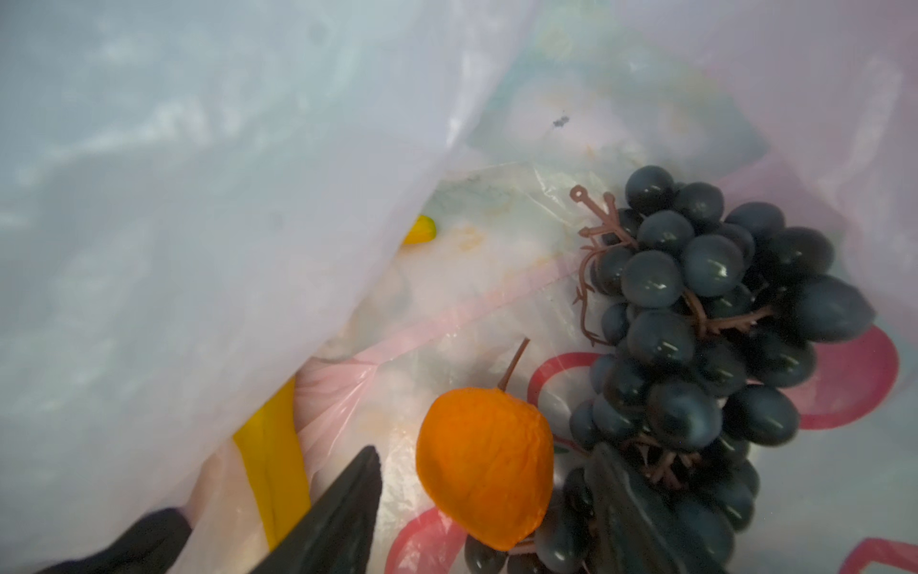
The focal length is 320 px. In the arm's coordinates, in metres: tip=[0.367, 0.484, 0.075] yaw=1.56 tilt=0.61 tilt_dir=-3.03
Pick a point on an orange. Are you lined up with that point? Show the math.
Orange: at (485, 467)
Spot straight below the gripper: (481, 451)
Gap right in the image ≈ 0.001 m
Gap up in the image ≈ -0.005 m
Image right, in the arm's axes = (cos(yaw), sin(yaw)) = (cos(1.56), sin(1.56)) = (0.011, 1.000)
Image up, in the arm's axes = (-sin(yaw), cos(yaw)) = (-1.000, 0.011)
Move = gap right · image right + gap up · image up = 0.001 · (0.011, 1.000) + (-0.005) · (-1.000, 0.011) = (0.005, 0.001) m
Target = tip + move = (0.367, 0.484) + (0.005, 0.001) = (0.372, 0.485) m
Distance to move = √(0.005² + 0.001²) = 0.005 m
Lined up (within 0.02 m)? 0.005 < 0.02, so yes
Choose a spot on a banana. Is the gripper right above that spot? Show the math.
Banana: at (270, 458)
Spot straight below the gripper: (481, 451)
Gap right in the image ≈ -0.085 m
Gap up in the image ≈ -0.012 m
Image right, in the arm's axes = (cos(yaw), sin(yaw)) = (cos(1.56), sin(1.56)) = (0.011, 1.000)
Image up, in the arm's axes = (-sin(yaw), cos(yaw)) = (-1.000, 0.011)
Move = gap right · image right + gap up · image up = -0.085 · (0.011, 1.000) + (-0.012) · (-1.000, 0.011) = (0.011, -0.085) m
Target = tip + move = (0.367, 0.484) + (0.011, -0.085) = (0.378, 0.399) m
Distance to move = √(0.011² + (-0.085)²) = 0.086 m
Lined up (within 0.02 m)? 0.086 ≥ 0.02, so no
